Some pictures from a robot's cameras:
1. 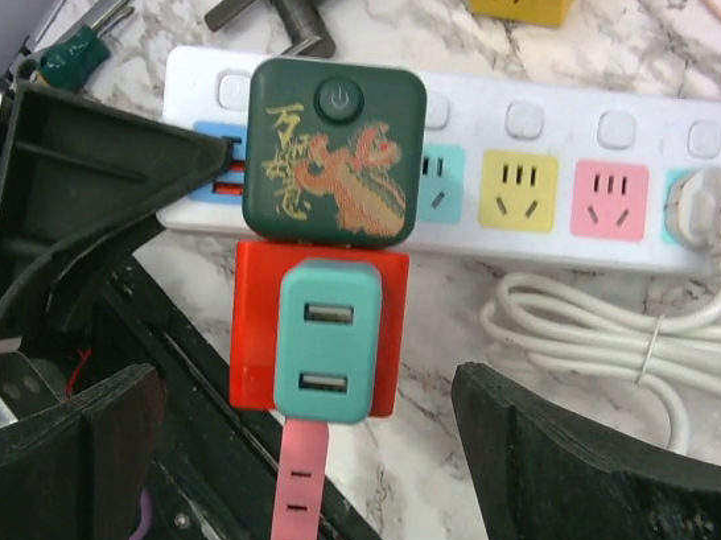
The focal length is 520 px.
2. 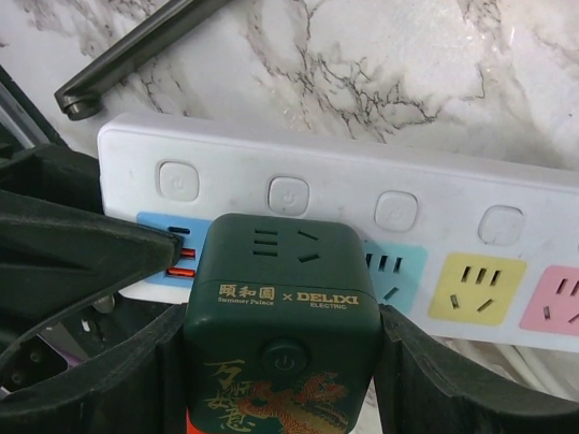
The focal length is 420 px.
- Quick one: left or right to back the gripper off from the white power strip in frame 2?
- Left
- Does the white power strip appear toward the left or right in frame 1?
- Right
